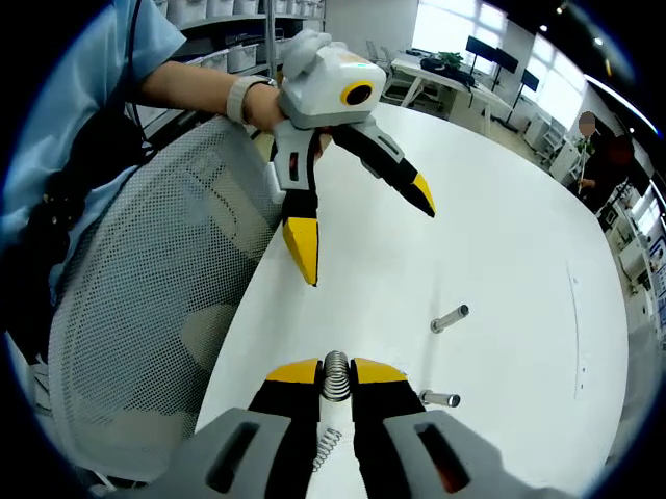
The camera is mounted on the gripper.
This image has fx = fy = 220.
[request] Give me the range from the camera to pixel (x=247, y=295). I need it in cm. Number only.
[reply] 23
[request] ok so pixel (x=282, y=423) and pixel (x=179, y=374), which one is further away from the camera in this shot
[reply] pixel (x=179, y=374)
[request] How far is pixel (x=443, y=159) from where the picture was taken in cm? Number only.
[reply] 40
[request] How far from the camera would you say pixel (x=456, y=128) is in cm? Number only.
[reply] 51
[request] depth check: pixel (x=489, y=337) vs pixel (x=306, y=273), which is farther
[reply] pixel (x=489, y=337)
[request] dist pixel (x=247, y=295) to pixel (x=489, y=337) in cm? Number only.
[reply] 30
